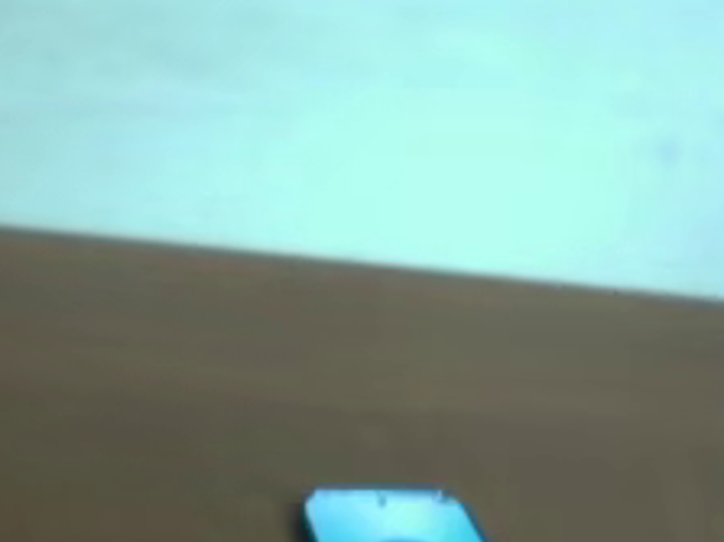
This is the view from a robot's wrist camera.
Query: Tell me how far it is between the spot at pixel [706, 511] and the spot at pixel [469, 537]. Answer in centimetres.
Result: 13.4 cm.
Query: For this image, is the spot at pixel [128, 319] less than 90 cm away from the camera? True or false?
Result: True.
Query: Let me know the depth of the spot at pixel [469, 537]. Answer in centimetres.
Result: 46.7 cm.
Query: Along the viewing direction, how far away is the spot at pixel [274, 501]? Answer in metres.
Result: 0.459 m.
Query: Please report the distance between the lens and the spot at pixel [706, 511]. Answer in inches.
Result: 21.3 in.
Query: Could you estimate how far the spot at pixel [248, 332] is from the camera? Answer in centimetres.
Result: 57.1 cm.
